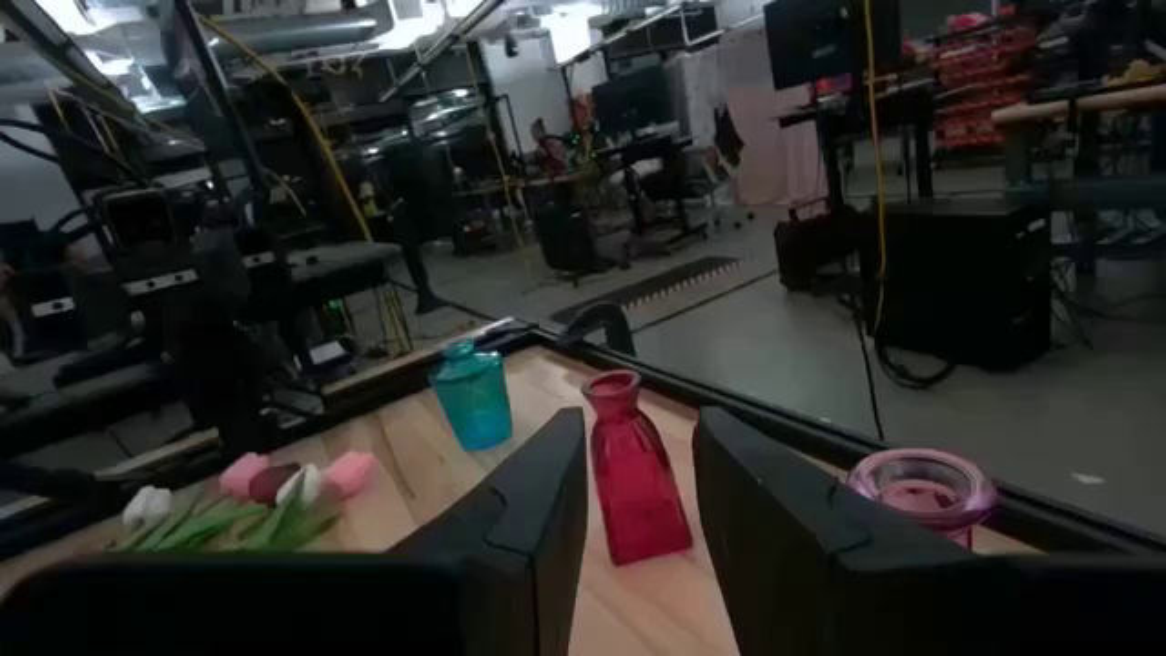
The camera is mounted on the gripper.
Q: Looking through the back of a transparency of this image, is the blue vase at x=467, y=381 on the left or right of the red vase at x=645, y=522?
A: Right
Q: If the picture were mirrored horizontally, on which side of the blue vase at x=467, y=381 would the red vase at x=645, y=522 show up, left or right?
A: Left
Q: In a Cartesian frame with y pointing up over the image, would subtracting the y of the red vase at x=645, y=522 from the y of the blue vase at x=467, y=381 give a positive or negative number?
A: Positive
